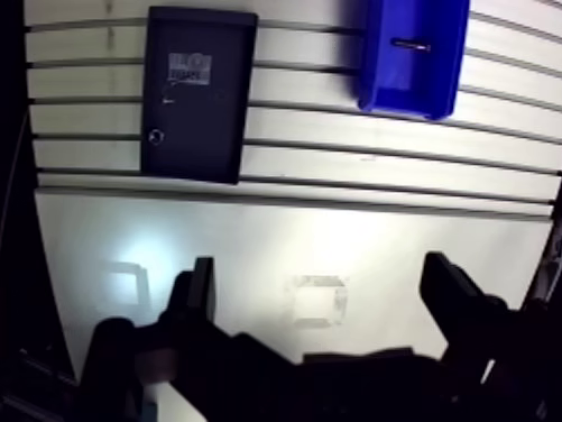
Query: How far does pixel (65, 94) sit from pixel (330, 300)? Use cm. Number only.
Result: 47.3
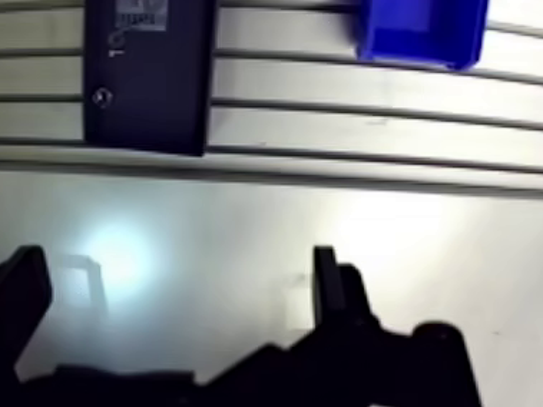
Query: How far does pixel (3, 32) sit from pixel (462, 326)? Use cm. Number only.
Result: 62.6
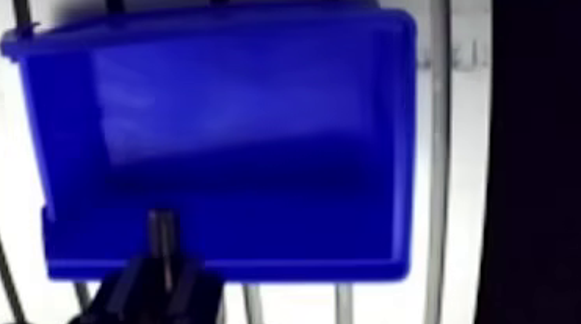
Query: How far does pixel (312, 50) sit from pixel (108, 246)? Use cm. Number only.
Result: 12.7
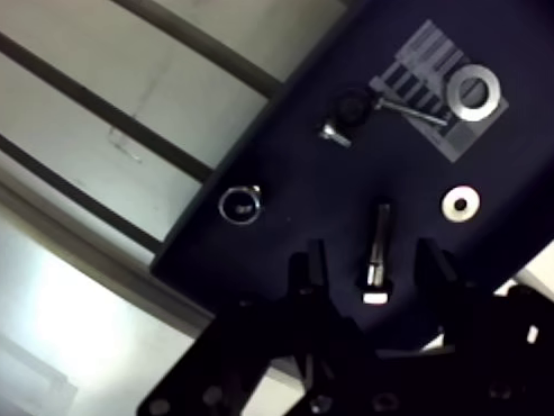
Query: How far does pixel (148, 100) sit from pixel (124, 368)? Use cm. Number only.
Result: 16.5
